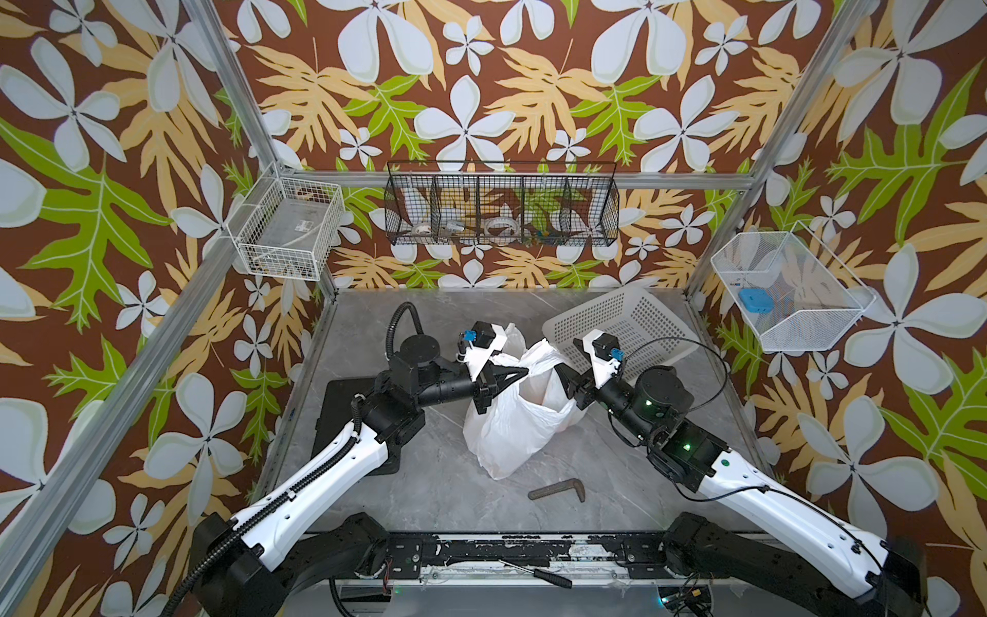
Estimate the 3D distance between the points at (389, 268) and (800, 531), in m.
1.114
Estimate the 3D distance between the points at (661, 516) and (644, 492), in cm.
5.5
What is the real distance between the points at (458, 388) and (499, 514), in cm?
38.7
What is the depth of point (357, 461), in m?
0.483
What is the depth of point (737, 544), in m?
0.595
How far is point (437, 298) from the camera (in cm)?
121.5
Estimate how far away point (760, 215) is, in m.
0.960
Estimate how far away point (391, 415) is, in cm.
53.7
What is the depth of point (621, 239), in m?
1.118
